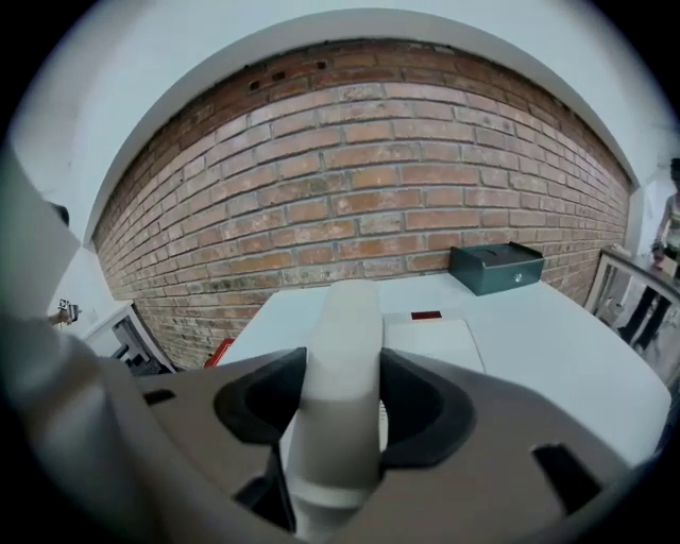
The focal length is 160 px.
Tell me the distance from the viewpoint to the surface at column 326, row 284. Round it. 19 inches
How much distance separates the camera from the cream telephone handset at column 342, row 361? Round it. 4 inches
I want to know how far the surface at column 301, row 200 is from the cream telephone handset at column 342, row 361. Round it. 16 inches
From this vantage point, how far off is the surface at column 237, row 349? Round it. 11 inches
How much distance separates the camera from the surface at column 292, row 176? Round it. 15 inches
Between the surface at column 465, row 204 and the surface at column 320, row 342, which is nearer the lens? the surface at column 320, row 342
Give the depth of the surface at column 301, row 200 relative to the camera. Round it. 16 inches
